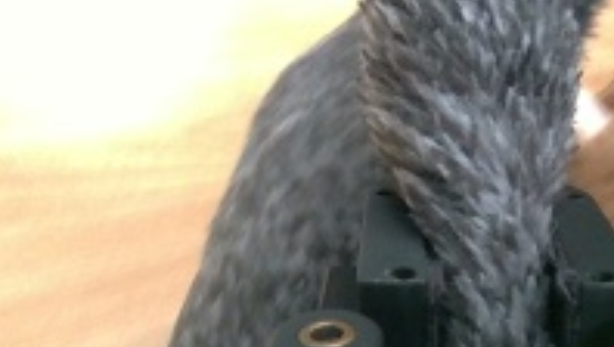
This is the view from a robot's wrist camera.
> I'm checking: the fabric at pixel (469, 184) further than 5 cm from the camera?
Yes.
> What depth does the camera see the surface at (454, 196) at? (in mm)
Approximately 88 mm.
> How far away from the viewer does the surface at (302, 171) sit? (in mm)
Approximately 124 mm.
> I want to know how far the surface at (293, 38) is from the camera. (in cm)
Approximately 34.1 cm.
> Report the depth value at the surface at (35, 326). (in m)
Approximately 0.220 m.
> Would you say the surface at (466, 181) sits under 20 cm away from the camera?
Yes.
